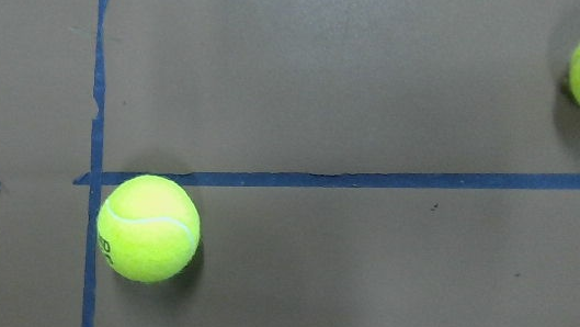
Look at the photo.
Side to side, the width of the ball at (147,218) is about 6.4 centimeters.
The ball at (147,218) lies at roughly 31.0 centimeters from the camera.
